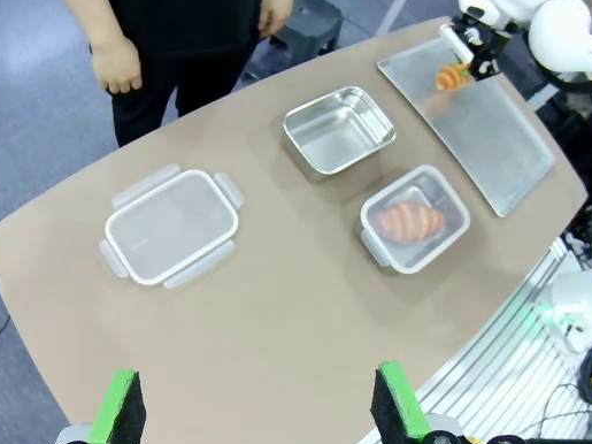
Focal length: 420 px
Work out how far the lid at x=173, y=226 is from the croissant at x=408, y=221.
Straight line: 38.3 cm.
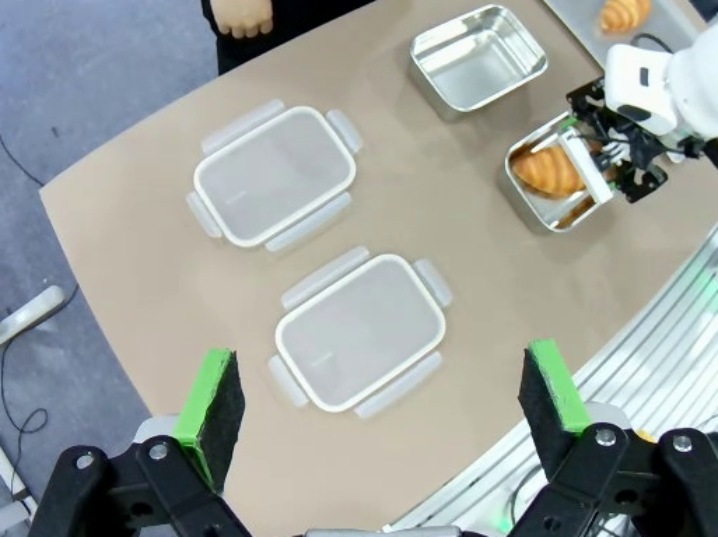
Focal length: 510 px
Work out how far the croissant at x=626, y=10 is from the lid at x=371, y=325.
Straight line: 67.8 cm.
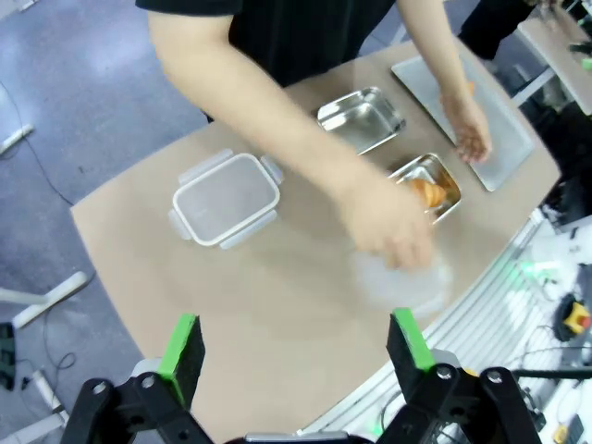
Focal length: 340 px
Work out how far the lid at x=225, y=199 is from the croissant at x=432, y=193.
Straight line: 41.7 cm.
